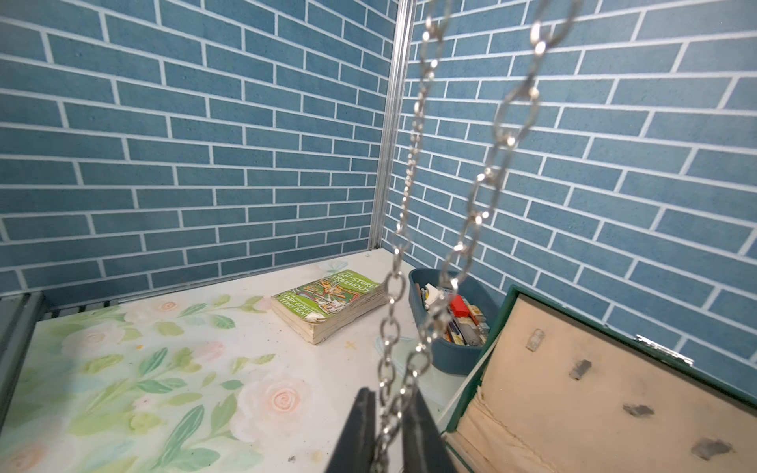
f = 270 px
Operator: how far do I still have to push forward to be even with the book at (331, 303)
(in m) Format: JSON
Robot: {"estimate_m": 0.340}
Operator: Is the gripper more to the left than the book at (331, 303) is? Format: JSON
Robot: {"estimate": false}
